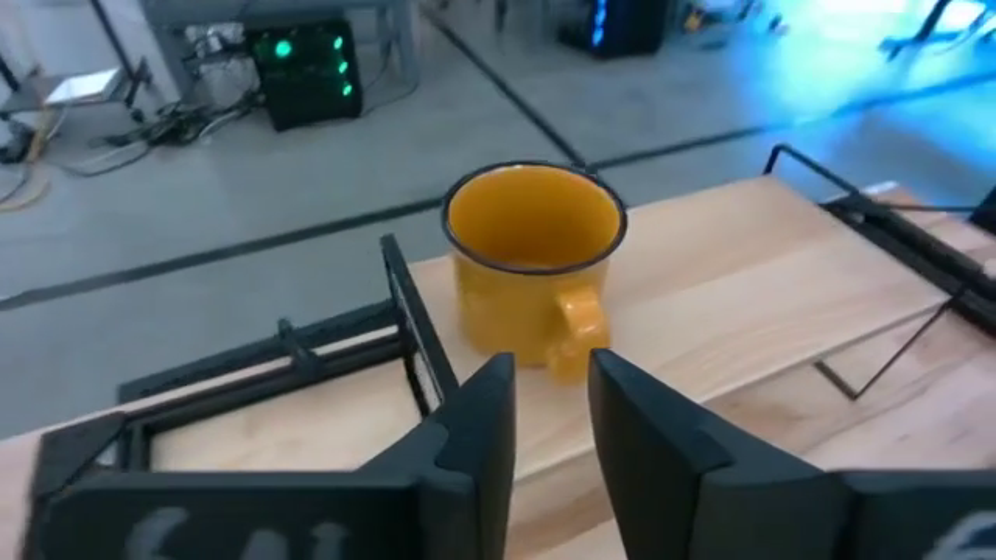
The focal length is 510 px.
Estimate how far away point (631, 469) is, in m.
0.08
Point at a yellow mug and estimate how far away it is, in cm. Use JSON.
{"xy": [534, 217], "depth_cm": 34.2}
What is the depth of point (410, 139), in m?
2.53
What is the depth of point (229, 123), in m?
2.62
